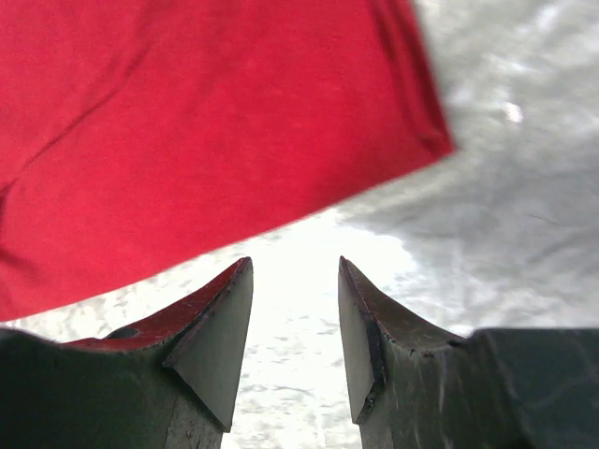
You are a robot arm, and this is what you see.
> Question for the scene: gripper goes 0.068 metres ahead in its facing direction — is the red t-shirt at pixel column 187, row 122 still beyond it? Reply YES or NO.
YES
> How should I move, left or right, to get my gripper in line with the red t-shirt at pixel column 187, row 122?
Left, I think.
